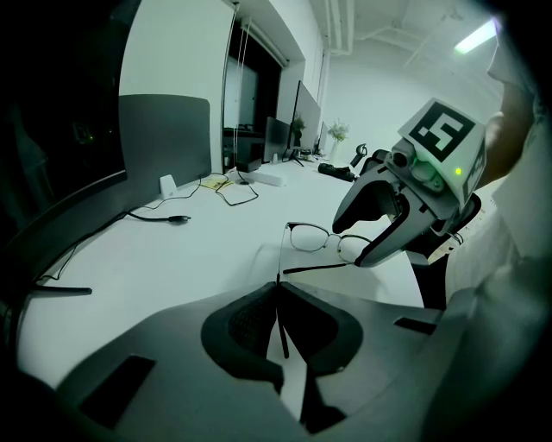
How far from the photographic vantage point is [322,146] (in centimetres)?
180.0

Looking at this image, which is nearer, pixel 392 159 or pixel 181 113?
pixel 392 159

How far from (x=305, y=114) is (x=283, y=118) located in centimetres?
66.3

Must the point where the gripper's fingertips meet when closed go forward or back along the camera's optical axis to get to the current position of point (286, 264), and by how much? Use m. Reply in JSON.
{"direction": "forward", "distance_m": 0.071}

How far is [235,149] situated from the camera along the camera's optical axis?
841 millimetres

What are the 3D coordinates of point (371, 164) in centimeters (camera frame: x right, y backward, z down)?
(114.6, -130.1, -65.7)

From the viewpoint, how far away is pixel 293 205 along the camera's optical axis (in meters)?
0.329

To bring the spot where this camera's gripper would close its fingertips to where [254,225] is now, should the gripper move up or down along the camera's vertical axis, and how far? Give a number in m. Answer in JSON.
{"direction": "up", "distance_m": 0.040}

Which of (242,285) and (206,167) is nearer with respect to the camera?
(242,285)

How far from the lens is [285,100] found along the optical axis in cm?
109.7

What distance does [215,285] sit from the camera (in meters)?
0.140

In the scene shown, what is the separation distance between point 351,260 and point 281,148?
2.720 ft

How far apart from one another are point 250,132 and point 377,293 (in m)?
1.302

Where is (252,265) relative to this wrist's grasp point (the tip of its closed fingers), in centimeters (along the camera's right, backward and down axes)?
(-4.1, -6.2, 1.1)

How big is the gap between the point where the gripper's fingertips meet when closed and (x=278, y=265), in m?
0.070

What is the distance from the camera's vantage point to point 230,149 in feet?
2.979

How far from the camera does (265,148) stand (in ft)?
2.154

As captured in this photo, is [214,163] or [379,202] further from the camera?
[214,163]

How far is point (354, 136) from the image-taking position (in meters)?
1.970

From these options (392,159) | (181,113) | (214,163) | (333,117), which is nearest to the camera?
(392,159)

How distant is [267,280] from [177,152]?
37.3 cm

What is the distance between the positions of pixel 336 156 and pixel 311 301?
121.1 cm

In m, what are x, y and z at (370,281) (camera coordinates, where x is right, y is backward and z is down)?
(0.146, -0.165, 0.098)

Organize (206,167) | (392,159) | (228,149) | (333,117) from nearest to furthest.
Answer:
(392,159), (206,167), (228,149), (333,117)

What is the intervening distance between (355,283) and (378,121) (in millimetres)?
2938

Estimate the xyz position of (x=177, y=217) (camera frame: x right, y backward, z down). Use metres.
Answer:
(-0.186, -0.209, -0.001)

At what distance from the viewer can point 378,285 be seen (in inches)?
6.29
